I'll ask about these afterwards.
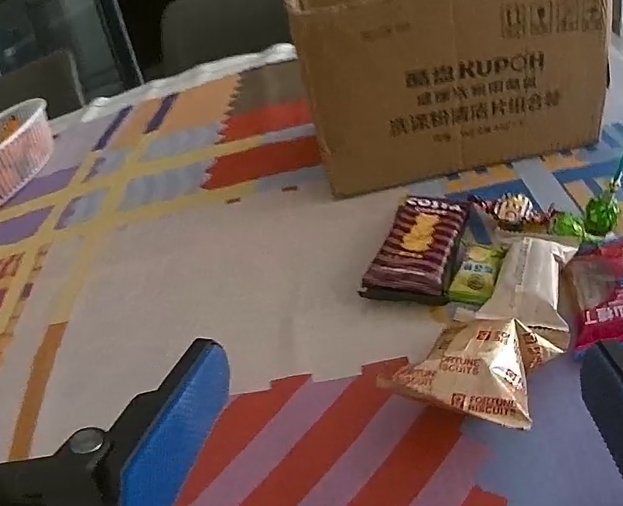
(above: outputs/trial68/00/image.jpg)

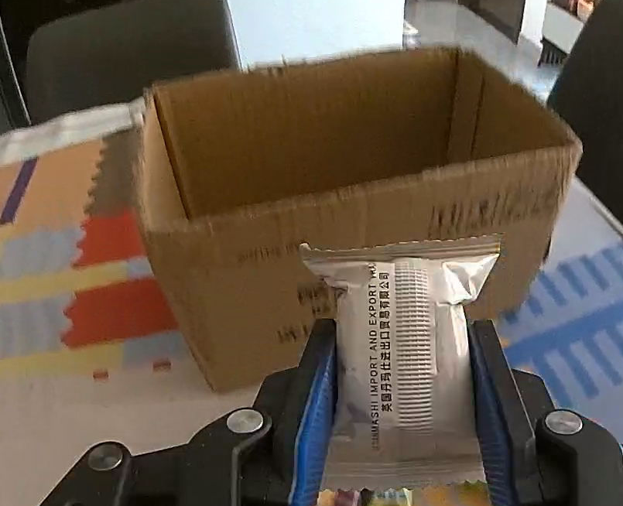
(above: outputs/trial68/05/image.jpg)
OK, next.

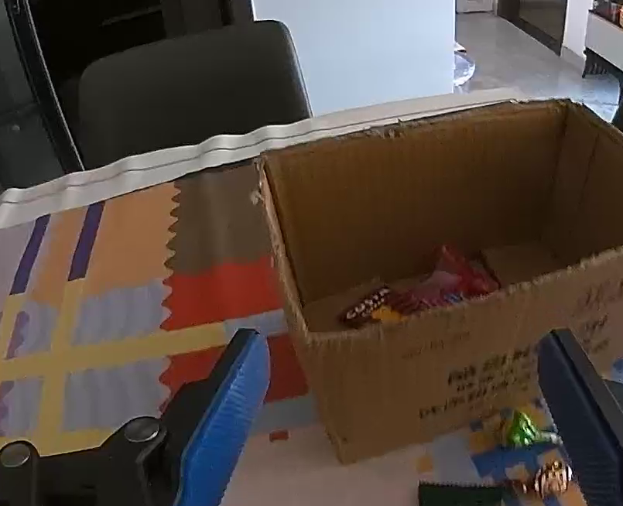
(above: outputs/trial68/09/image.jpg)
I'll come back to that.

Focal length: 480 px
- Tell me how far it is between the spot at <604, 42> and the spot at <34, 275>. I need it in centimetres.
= 248.4
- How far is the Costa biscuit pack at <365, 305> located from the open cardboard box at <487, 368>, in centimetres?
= 13.7
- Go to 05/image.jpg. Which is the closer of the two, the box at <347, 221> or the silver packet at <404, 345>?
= silver packet
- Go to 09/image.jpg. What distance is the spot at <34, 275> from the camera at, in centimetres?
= 48.3
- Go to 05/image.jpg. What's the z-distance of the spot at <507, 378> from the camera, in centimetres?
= 9.0
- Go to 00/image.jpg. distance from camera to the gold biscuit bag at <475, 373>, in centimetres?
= 18.4
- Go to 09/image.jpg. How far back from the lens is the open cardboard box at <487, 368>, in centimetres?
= 23.3
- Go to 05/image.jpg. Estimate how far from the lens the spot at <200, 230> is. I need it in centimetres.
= 20.0
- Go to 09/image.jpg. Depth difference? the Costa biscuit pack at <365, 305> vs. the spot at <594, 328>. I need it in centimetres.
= 12.1
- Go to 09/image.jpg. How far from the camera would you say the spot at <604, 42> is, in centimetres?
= 187.3
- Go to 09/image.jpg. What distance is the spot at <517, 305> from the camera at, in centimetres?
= 19.7
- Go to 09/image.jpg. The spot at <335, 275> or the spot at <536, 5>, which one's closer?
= spot at <335, 275>
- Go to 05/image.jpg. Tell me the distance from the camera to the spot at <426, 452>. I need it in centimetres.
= 10.0
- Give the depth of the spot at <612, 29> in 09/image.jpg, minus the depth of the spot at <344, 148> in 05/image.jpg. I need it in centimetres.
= 141.2
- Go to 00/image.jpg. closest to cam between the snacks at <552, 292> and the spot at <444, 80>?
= snacks at <552, 292>
